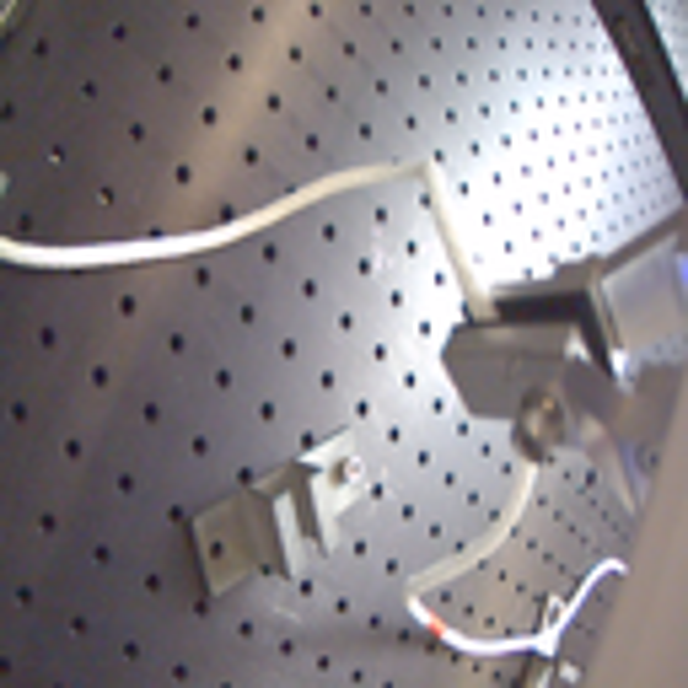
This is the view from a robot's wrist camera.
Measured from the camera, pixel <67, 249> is 7.8 inches away.
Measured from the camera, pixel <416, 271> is 12.3 inches away.
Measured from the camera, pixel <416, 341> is 12.3 inches away.
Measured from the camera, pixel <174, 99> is 9.0 inches away.
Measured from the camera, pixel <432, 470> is 12.5 inches away.
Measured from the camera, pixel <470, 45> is 13.7 inches away.
